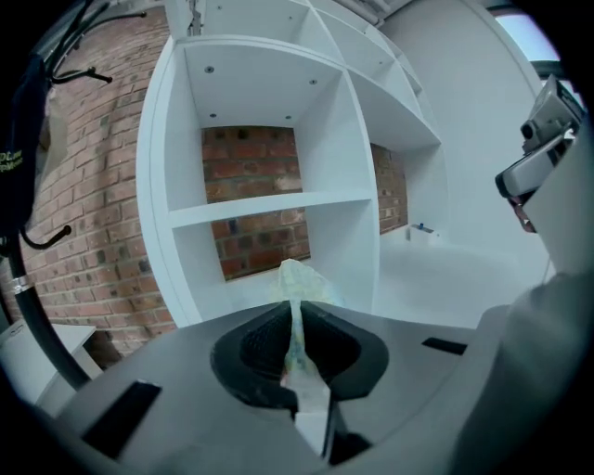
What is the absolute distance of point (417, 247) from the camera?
556 mm

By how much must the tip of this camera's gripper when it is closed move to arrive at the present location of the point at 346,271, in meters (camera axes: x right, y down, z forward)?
(0.100, 0.027, 0.179)

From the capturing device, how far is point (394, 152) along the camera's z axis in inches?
29.95

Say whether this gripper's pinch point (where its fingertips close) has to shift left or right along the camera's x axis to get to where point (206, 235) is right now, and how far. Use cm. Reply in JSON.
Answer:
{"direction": "left", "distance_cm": 18.8}

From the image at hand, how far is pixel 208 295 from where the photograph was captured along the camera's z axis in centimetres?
16.8

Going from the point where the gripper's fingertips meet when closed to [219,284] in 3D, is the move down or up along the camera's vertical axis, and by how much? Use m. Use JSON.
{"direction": "down", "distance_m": 0.054}

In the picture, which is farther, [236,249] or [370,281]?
[236,249]

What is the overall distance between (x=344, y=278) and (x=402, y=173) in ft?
3.225

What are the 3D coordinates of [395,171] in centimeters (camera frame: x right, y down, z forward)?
(65.5, -42.0, 77.1)

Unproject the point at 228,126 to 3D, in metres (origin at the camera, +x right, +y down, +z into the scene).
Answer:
(-0.217, -0.345, 0.356)

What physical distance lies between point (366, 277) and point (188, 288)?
0.271 meters

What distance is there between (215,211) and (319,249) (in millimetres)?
295

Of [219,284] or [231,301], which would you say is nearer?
[219,284]

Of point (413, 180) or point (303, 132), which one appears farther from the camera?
point (413, 180)

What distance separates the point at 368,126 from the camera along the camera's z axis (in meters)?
0.389

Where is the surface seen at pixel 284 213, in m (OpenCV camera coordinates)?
(-0.043, -0.071, 0.479)

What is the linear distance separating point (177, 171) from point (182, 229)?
0.232 feet

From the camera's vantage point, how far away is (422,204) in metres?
0.625

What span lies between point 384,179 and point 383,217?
227 millimetres

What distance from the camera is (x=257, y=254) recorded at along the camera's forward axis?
45.2 centimetres

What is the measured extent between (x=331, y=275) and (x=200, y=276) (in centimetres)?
28.8

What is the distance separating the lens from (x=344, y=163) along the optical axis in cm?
23.3

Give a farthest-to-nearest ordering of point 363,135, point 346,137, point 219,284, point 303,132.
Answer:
point 303,132, point 219,284, point 346,137, point 363,135

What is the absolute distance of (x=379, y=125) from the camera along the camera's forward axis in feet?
1.239

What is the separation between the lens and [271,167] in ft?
1.434

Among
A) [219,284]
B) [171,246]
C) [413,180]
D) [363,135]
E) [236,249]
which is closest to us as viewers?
[171,246]

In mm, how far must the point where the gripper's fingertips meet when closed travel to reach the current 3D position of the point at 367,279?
183
